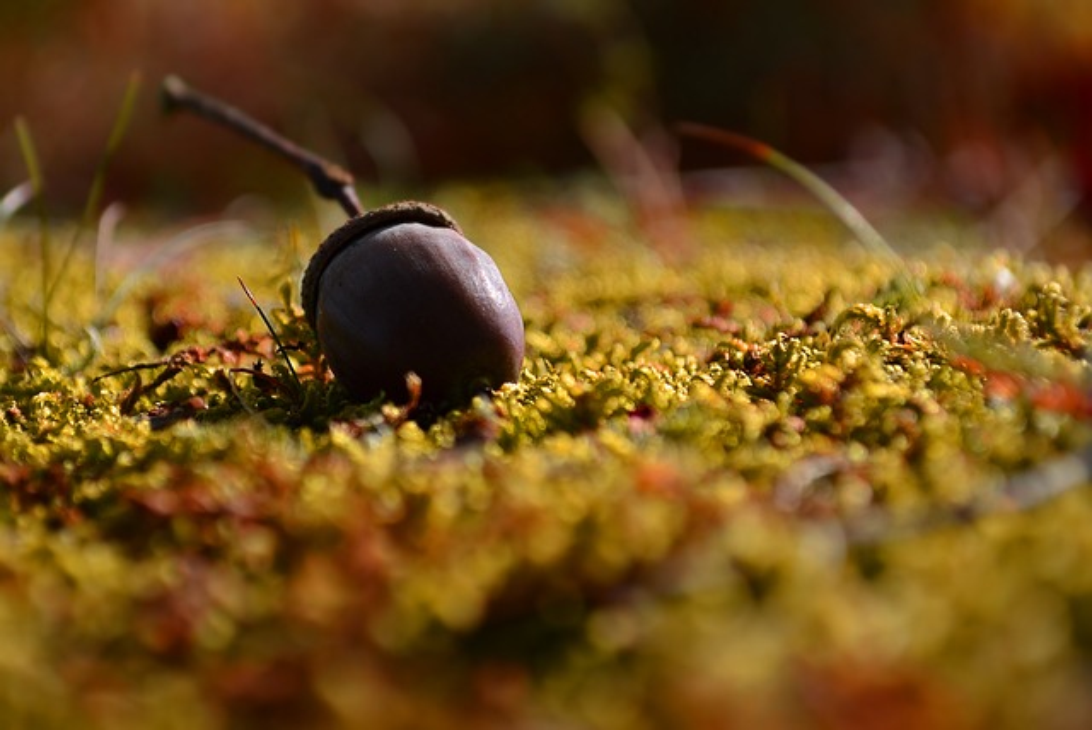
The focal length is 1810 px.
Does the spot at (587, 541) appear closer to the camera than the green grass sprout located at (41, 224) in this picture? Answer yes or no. yes
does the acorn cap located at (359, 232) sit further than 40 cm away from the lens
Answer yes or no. no
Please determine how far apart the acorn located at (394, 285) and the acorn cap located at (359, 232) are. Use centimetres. 0.9 cm
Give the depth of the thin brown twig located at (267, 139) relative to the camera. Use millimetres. 165 mm
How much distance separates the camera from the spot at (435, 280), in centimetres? 14.5 cm
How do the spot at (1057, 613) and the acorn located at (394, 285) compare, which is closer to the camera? the spot at (1057, 613)
